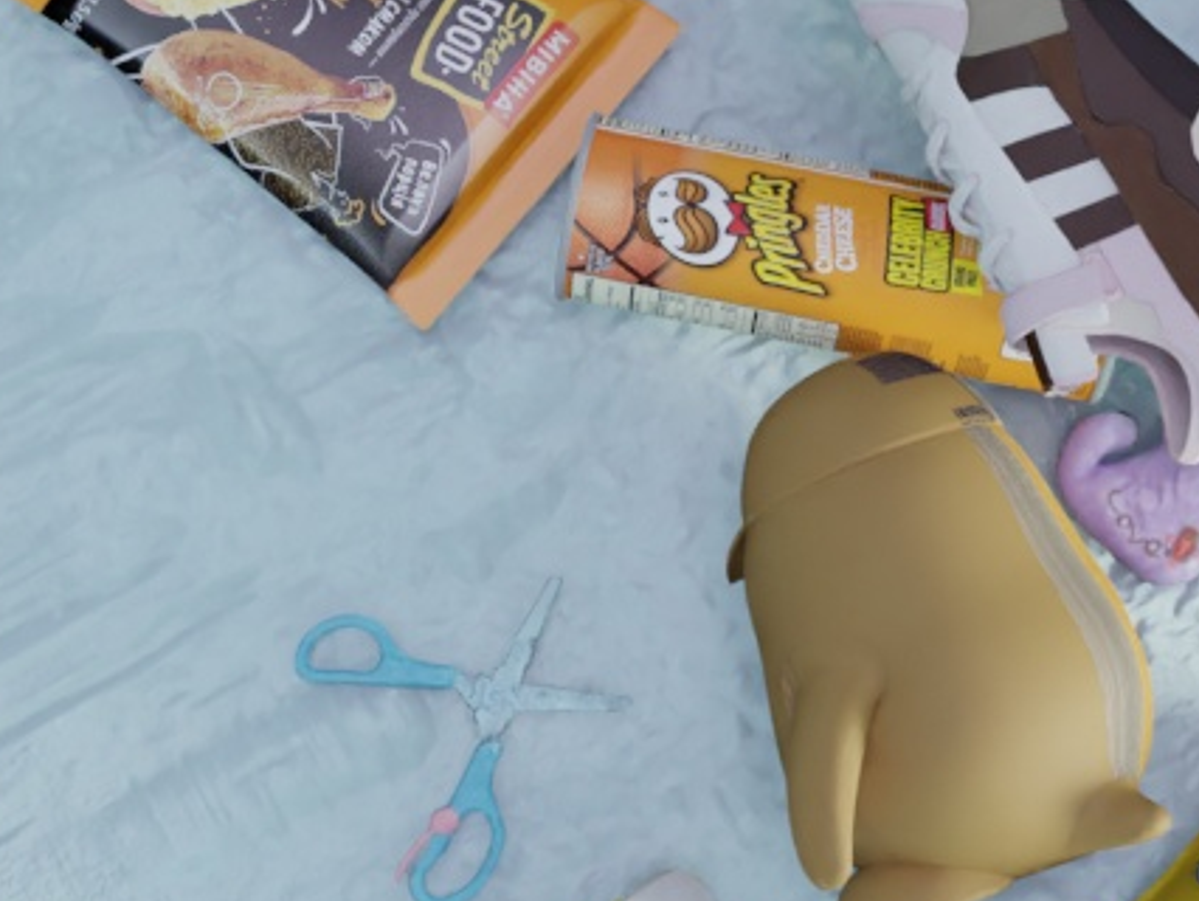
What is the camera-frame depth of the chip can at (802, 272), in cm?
100.9
